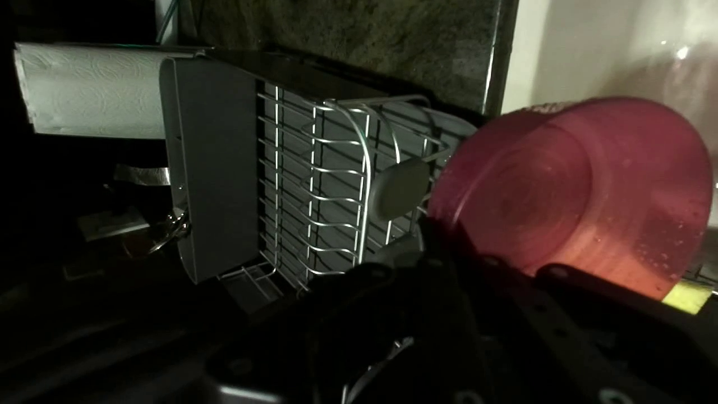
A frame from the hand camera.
1. Estimate the distance from the camera to the spot at pixel column 287, row 67. (Unit: centimetres) Round it. Reply in plain English.
From where the picture was taken, the spot at pixel column 287, row 67 is about 42 centimeters away.
2. I need to know: is the spot at pixel column 69, row 51 nearer the camera than the spot at pixel column 100, row 355 is? Answer yes or no.
No.
3. Tell me how far into the scene the paper roll seen at column 95, row 92 sits, measured from the camera. (Unit: centimetres) Round it. Reply in plain English.
From the viewpoint of this photo, the paper roll seen at column 95, row 92 is 60 centimeters away.
4. i need the depth for the spot at pixel column 259, row 305
(Unit: centimetres) Round it. Reply in plain English.
The spot at pixel column 259, row 305 is at a depth of 56 centimeters.
5. From the camera, how far is the spot at pixel column 686, row 24? (Unit: centimetres) Round it. Reply in plain English.
The spot at pixel column 686, row 24 lies at roughly 27 centimeters from the camera.
6. I'm wondering how far the spot at pixel column 287, row 67 is from the paper roll seen at column 95, row 92. (Unit: centimetres) Round it. Reply in plain English.
A string stretched from the paper roll seen at column 95, row 92 to the spot at pixel column 287, row 67 would measure 36 centimeters.
